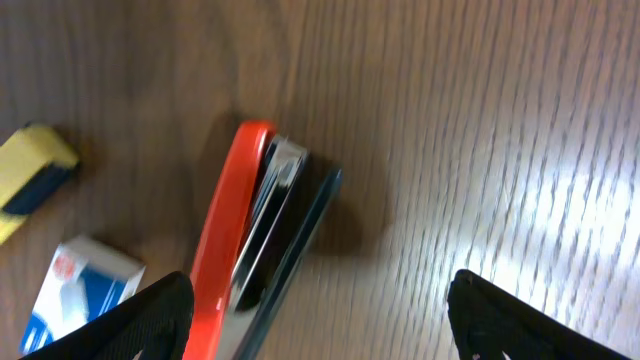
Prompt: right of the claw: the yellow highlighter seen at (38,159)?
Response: No.

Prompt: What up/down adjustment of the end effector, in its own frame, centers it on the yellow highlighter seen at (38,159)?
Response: 1.1 inches up.

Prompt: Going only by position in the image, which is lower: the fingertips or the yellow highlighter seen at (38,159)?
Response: The fingertips.

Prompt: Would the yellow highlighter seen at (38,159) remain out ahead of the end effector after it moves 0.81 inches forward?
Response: Yes.

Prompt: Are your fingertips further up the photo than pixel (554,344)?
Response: Yes.

